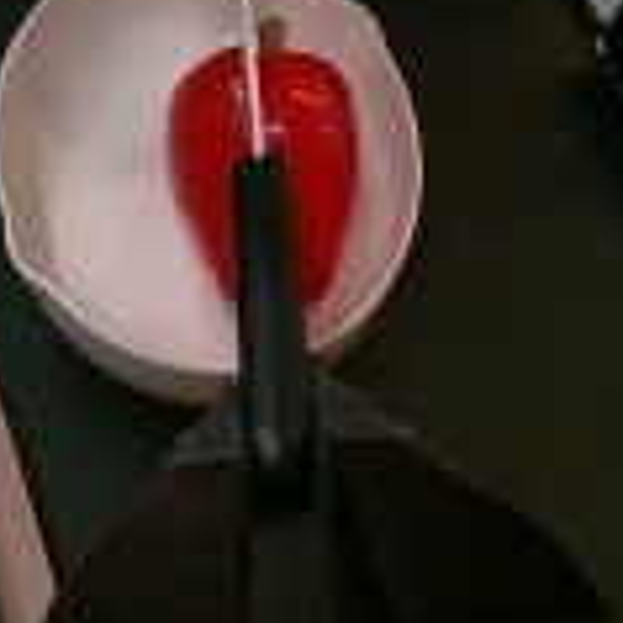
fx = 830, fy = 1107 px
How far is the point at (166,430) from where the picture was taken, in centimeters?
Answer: 22.2cm
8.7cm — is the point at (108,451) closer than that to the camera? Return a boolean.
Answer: False
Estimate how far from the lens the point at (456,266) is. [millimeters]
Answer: 264mm
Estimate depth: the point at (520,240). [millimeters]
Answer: 273mm
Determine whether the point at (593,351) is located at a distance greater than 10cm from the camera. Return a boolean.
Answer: True
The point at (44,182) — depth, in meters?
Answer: 0.225m
